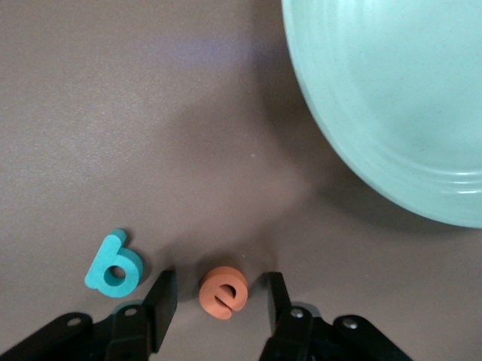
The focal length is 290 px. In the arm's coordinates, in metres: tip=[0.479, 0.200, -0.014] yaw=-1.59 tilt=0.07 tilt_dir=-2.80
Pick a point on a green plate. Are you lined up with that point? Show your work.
Green plate: at (391, 98)
Going straight down, the gripper lands at: (223, 287)
Gap right in the image ~ 0.081 m
Gap up in the image ~ 0.101 m
Image right, in the arm's axes = (cos(yaw), sin(yaw)) = (cos(-1.59), sin(-1.59)) = (-0.019, -1.000)
Image up, in the arm's axes = (-sin(yaw), cos(yaw)) = (1.000, -0.019)
Move = gap right * image right + gap up * image up = 0.081 * (-0.019, -1.000) + 0.101 * (1.000, -0.019) = (0.099, -0.083) m
New position = tip + move = (0.479, 0.200) + (0.099, -0.083) = (0.578, 0.117) m
Length of the move = sqrt(0.099**2 + (-0.083)**2) = 0.129 m
Lined up (within 0.02 m)? 0.129 >= 0.02, so no
